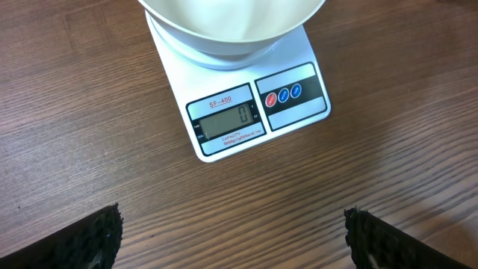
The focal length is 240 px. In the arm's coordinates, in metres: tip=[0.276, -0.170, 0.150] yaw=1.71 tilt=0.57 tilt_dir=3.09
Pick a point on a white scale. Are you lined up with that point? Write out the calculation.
White scale: at (247, 111)
Where the gripper would land: (219, 182)
Gap right in the image ≈ 0.026 m
Gap up in the image ≈ 0.072 m
Image right, in the arm's axes = (cos(yaw), sin(yaw)) = (cos(1.71), sin(1.71)) = (-0.139, 0.990)
Image up, in the arm's axes = (-sin(yaw), cos(yaw)) = (-0.990, -0.139)
Move = gap right × image right + gap up × image up = 0.026 × (-0.139, 0.990) + 0.072 × (-0.990, -0.139) = (-0.075, 0.016) m
Goal = tip + move = (0.276, -0.170) + (-0.075, 0.016) = (0.201, -0.154) m
Distance to move = √((-0.075)² + 0.016²) = 0.077 m
Lined up (within 0.02 m)? 0.077 ≥ 0.02, so no
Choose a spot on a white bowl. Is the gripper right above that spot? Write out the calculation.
White bowl: at (231, 27)
Where the gripper would land: (219, 182)
Gap right in the image ≈ 0.008 m
Gap up in the image ≈ 0.155 m
Image right, in the arm's axes = (cos(yaw), sin(yaw)) = (cos(1.71), sin(1.71)) = (-0.139, 0.990)
Image up, in the arm's axes = (-sin(yaw), cos(yaw)) = (-0.990, -0.139)
Move = gap right × image right + gap up × image up = 0.008 × (-0.139, 0.990) + 0.155 × (-0.990, -0.139) = (-0.155, -0.014) m
Goal = tip + move = (0.276, -0.170) + (-0.155, -0.014) = (0.121, -0.184) m
Distance to move = √((-0.155)² + (-0.014)²) = 0.156 m
Lined up (within 0.02 m)? 0.156 ≥ 0.02, so no
